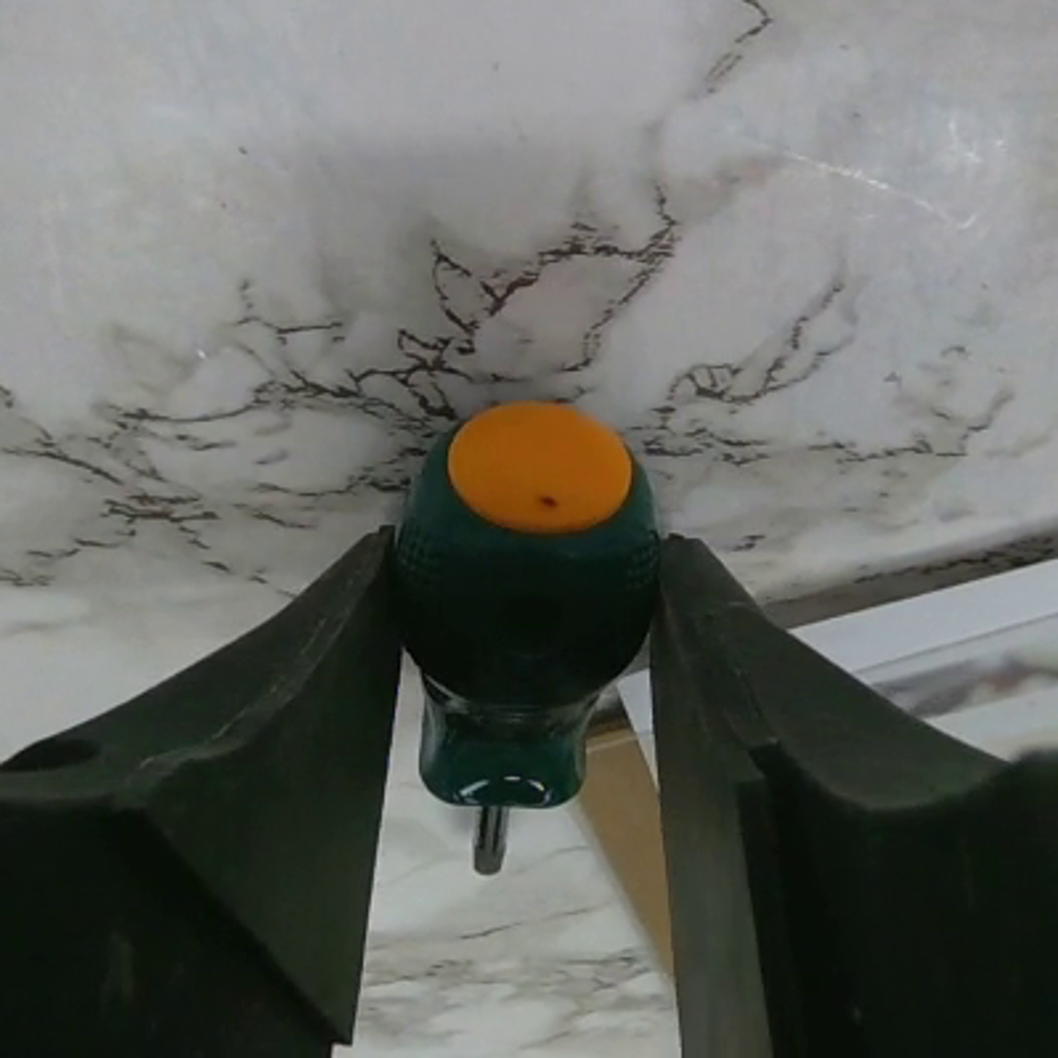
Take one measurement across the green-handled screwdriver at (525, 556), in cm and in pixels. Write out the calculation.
Physical size ≈ 5.5 cm
Opposite edges: (525, 404), (525, 807)
Size in the image = 807 − 404 = 403 px
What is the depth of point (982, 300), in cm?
13.8
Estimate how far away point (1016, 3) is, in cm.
11.8
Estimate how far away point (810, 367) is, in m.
0.142
